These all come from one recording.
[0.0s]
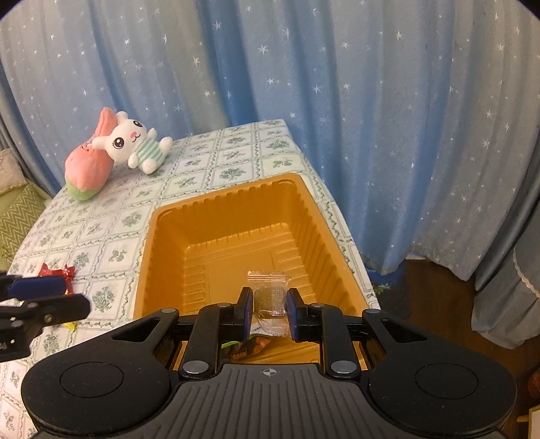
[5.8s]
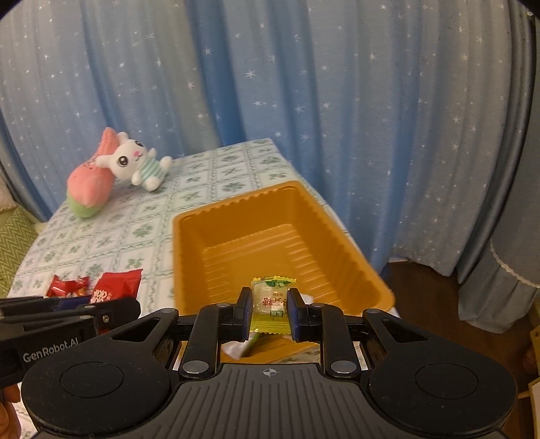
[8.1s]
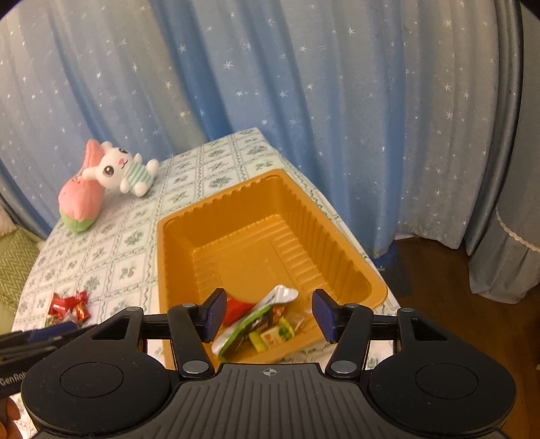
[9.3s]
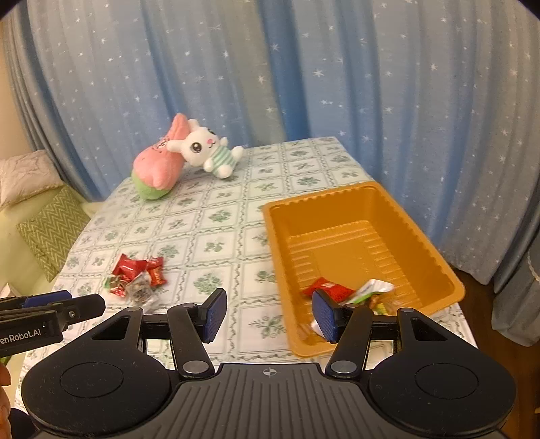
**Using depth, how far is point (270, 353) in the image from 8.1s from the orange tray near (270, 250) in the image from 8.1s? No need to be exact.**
Around 0.19 metres

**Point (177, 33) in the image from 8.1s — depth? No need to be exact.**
Around 0.56 metres

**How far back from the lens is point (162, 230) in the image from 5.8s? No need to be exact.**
Around 0.47 metres

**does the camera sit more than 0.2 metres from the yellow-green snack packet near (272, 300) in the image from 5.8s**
No

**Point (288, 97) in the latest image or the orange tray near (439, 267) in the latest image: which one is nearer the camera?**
The orange tray near (439, 267) in the latest image

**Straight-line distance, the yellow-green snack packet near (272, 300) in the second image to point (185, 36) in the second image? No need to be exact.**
Around 0.76 metres

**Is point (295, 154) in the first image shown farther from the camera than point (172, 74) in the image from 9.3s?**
No

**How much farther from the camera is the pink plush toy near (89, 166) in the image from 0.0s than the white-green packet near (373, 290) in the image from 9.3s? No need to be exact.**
0.17 metres

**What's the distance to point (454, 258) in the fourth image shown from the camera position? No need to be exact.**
Around 1.09 metres

